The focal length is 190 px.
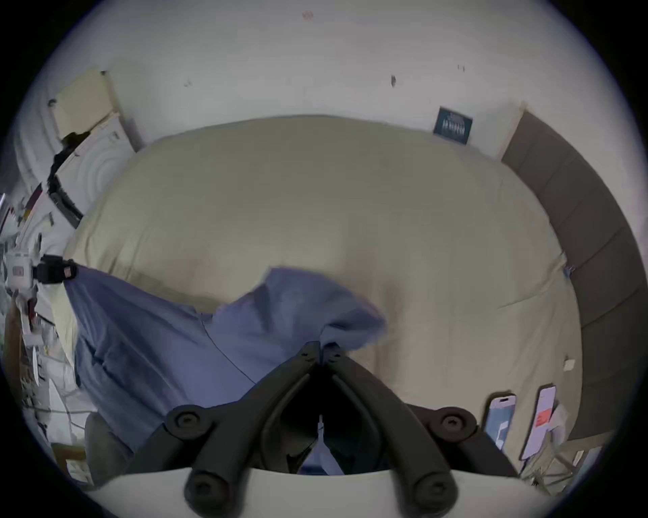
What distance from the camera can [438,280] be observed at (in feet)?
0.88

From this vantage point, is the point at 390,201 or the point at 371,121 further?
the point at 371,121

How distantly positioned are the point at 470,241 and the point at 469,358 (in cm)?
22.1

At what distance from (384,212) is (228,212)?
0.982ft

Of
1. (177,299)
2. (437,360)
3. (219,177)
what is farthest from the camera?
(219,177)

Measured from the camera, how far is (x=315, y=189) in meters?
0.37

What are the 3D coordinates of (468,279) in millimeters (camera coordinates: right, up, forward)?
(246, -34, 267)

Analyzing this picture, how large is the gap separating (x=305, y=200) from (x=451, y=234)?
0.947ft

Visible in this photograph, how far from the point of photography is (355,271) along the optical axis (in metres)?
0.28

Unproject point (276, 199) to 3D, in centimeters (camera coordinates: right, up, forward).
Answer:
(-9.3, 11.8, 35.6)

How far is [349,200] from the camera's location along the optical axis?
354mm

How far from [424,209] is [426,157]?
266mm

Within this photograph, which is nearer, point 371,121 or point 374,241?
point 374,241

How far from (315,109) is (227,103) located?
0.45m

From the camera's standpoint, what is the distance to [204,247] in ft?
0.98

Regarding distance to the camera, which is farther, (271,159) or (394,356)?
(271,159)

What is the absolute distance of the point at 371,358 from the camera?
216 mm

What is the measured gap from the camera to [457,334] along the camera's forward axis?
0.736ft

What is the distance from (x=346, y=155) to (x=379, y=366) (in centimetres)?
47.2

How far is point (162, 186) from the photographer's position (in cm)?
41.6

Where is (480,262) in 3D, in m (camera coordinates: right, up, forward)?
(0.292, -0.006, 0.282)

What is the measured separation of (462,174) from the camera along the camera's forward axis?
43.7 centimetres

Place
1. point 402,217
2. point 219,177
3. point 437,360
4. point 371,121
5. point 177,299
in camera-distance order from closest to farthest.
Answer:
point 437,360, point 177,299, point 402,217, point 219,177, point 371,121
